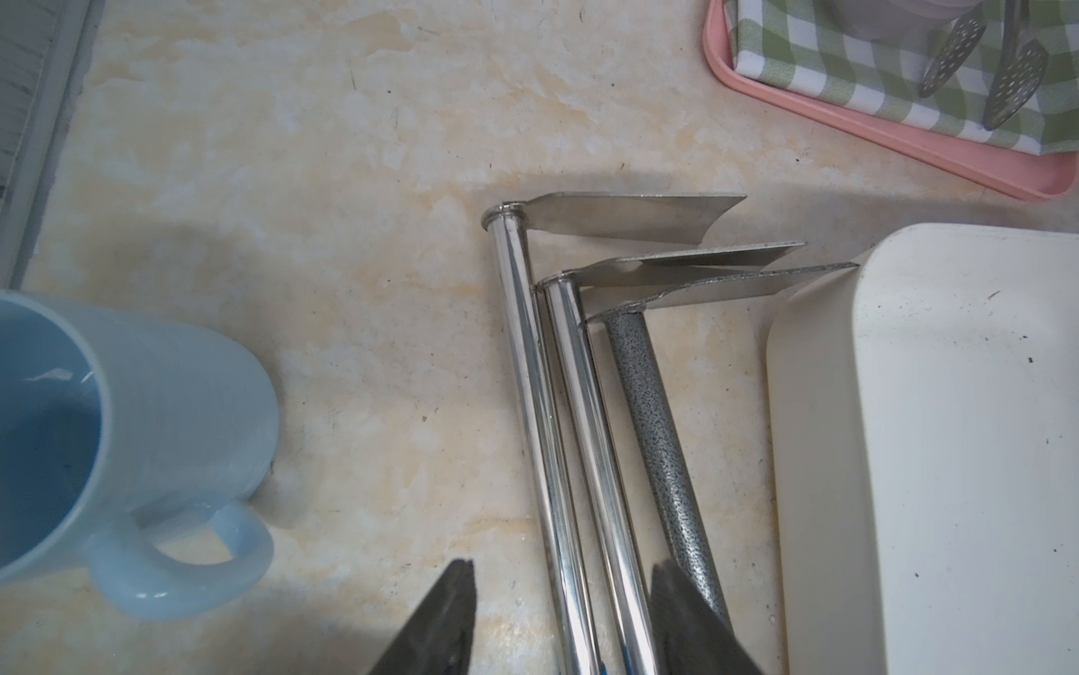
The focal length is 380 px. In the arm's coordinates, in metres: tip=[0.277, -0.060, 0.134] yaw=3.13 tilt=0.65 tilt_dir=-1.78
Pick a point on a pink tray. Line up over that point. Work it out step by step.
Pink tray: at (991, 165)
Where the gripper would land: (516, 481)
Offset right in the image ≈ 0.351 m
Offset up in the image ≈ 0.206 m
Image right, in the arm's axes = (cos(yaw), sin(yaw)) = (cos(3.13), sin(3.13)) = (-1.000, 0.012)
Image up, in the arm's axes = (-sin(yaw), cos(yaw)) = (-0.012, -1.000)
Move = offset right × image right + offset up × image up = 0.351 × (-1.000, 0.012) + 0.206 × (-0.012, -1.000) = (-0.353, -0.202) m
Target = tip + move = (0.277, -0.060) + (-0.353, -0.202) = (-0.076, -0.262) m
Length of the move = √((-0.353)² + (-0.202)²) = 0.407 m
Lined up before moving (within 0.02 m)? 0.407 ≥ 0.02, so no
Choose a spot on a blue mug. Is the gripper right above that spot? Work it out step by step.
Blue mug: at (140, 404)
Where the gripper would land: (516, 481)
Offset right in the image ≈ -0.134 m
Offset up in the image ≈ 0.039 m
Image right, in the arm's axes = (cos(yaw), sin(yaw)) = (cos(3.13), sin(3.13)) = (-1.000, 0.012)
Image up, in the arm's axes = (-sin(yaw), cos(yaw)) = (-0.012, -1.000)
Move = offset right × image right + offset up × image up = -0.134 × (-1.000, 0.012) + 0.039 × (-0.012, -1.000) = (0.134, -0.041) m
Target = tip + move = (0.277, -0.060) + (0.134, -0.041) = (0.411, -0.101) m
Length of the move = √(0.134² + (-0.041)²) = 0.140 m
Lined up (within 0.02 m)? 0.140 ≥ 0.02, so no
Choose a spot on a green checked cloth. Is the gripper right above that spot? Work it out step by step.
Green checked cloth: at (792, 50)
Where the gripper would land: (516, 481)
Offset right in the image ≈ 0.187 m
Offset up in the image ≈ 0.267 m
Image right, in the arm's axes = (cos(yaw), sin(yaw)) = (cos(3.13), sin(3.13)) = (-1.000, 0.012)
Image up, in the arm's axes = (-sin(yaw), cos(yaw)) = (-0.012, -1.000)
Move = offset right × image right + offset up × image up = 0.187 × (-1.000, 0.012) + 0.267 × (-0.012, -1.000) = (-0.190, -0.265) m
Target = tip + move = (0.277, -0.060) + (-0.190, -0.265) = (0.087, -0.325) m
Length of the move = √((-0.190)² + (-0.265)²) = 0.326 m
Lined up (within 0.02 m)? 0.326 ≥ 0.02, so no
